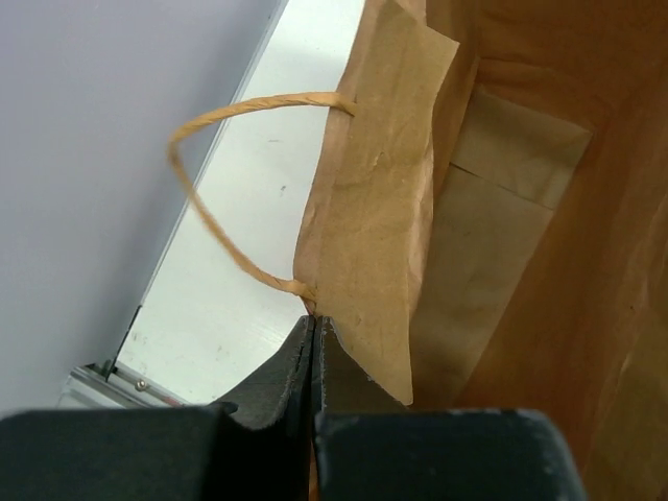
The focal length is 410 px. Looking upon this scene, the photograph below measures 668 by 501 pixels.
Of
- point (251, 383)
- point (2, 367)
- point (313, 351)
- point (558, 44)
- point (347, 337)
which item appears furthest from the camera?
point (2, 367)

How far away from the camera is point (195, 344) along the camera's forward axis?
40.0cm

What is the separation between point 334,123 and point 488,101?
252 millimetres

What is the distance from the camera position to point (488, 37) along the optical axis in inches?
10.81

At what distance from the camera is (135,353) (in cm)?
40.8

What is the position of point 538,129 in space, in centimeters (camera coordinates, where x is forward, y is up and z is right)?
(34.1, 10.5, 16.7)

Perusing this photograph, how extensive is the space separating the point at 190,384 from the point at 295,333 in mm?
322

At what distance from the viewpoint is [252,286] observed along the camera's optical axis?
15.54 inches

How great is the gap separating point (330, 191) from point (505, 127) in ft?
0.856

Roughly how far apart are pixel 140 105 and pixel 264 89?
120mm

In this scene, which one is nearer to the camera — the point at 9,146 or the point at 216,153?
the point at 9,146

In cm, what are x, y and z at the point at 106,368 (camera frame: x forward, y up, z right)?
(41.9, -12.0, -24.3)

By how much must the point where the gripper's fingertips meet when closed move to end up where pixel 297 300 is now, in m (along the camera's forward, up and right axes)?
(0.239, -0.019, -0.033)

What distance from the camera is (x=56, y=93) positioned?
0.883 ft

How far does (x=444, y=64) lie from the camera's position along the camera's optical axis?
153mm

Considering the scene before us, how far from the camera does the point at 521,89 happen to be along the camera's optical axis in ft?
1.046

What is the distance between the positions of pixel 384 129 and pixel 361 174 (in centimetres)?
1.9

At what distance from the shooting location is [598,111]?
0.990 feet

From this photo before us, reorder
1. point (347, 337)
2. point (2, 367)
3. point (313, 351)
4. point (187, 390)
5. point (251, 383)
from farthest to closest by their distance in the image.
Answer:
point (187, 390)
point (2, 367)
point (347, 337)
point (313, 351)
point (251, 383)

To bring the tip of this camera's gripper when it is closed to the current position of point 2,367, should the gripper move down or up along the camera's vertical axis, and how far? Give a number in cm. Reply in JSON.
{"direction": "down", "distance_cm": 7.0}

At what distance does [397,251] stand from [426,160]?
3.7 cm

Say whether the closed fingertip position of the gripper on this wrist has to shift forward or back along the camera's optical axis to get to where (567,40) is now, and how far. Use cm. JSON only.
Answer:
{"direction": "forward", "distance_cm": 9.5}

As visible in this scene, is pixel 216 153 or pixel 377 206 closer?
pixel 377 206

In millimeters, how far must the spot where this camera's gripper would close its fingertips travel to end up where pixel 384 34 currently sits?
111

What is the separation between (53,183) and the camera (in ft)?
0.974

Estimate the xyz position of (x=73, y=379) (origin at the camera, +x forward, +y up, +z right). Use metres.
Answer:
(0.413, -0.129, -0.274)

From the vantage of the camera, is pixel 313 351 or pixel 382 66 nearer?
pixel 313 351
